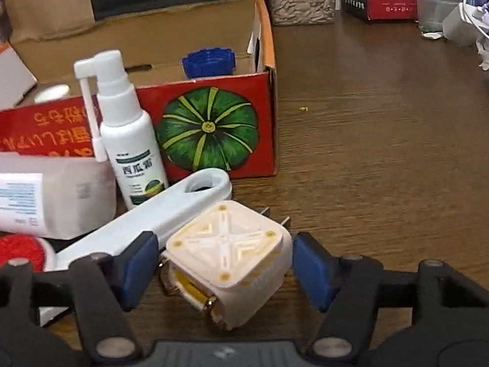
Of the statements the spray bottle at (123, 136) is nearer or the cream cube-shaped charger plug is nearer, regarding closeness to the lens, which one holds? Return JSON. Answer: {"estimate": "the cream cube-shaped charger plug is nearer"}
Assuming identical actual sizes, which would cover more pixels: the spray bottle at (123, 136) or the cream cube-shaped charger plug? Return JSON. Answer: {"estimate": "the cream cube-shaped charger plug"}
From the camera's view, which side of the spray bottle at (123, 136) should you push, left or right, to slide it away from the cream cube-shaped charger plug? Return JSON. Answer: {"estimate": "right"}
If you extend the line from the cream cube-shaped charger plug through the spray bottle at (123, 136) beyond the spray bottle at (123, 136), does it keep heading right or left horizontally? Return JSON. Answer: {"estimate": "left"}
